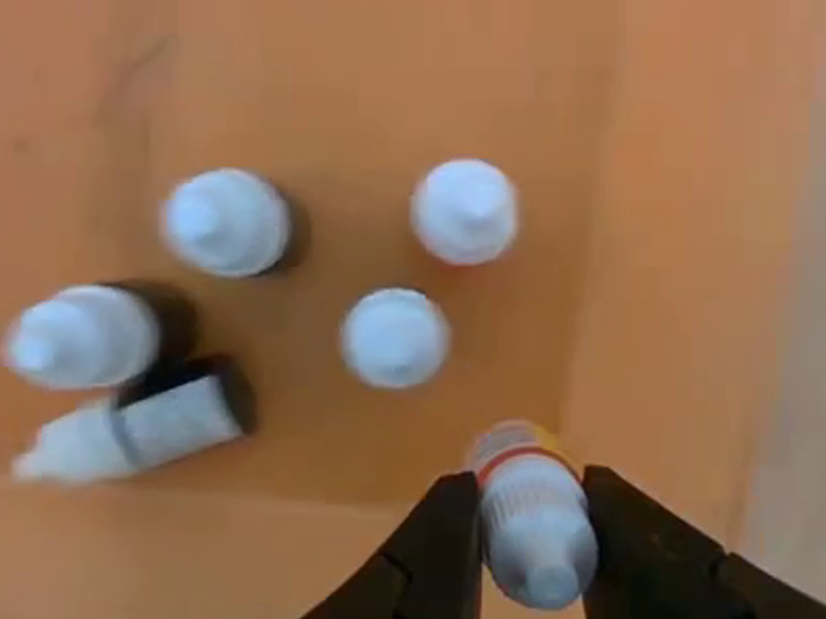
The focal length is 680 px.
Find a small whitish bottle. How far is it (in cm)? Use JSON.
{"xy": [182, 409], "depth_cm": 12.7}
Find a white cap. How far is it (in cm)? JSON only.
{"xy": [466, 205], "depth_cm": 11.2}
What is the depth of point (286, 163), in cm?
14.0
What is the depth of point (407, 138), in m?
0.141
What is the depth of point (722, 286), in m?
0.151
